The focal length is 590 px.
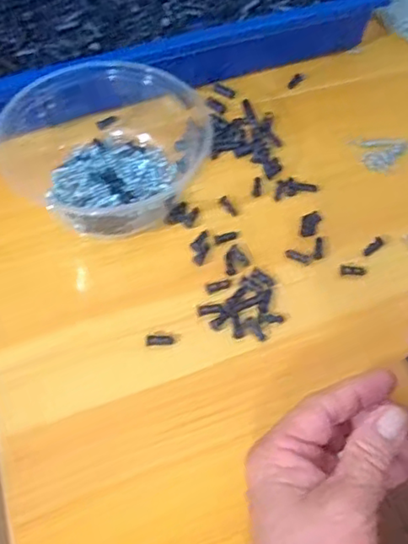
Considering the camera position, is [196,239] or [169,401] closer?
[169,401]

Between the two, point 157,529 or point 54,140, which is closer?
point 157,529

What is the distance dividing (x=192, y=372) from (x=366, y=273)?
0.132 m

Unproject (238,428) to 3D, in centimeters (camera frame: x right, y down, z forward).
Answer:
(1.9, 8.3, 32.6)

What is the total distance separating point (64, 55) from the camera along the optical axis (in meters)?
0.467

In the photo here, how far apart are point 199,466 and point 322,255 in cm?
15.6

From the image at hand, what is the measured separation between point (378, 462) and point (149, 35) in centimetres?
39.2

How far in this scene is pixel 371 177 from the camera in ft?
1.397

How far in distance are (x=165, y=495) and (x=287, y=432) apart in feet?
0.264

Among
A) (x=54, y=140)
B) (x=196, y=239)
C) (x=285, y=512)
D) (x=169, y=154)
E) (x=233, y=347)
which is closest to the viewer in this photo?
(x=285, y=512)

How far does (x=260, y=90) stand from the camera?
1.576 ft

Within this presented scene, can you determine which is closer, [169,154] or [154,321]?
[154,321]

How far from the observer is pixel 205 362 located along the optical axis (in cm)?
34.6

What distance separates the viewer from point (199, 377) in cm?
33.9

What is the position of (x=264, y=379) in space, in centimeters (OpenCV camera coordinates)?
(3.4, 6.0, 33.8)

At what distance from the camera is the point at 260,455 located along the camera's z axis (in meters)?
0.277

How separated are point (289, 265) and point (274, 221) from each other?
37 mm

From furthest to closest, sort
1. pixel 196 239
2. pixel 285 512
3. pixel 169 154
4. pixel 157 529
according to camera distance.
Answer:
pixel 169 154 > pixel 196 239 > pixel 157 529 > pixel 285 512

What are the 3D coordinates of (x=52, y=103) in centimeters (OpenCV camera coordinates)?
(-10.4, -11.6, 39.8)

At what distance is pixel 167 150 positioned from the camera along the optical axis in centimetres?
44.2

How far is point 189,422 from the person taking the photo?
1.073 ft

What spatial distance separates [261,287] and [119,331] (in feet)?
0.307

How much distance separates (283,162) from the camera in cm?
44.1
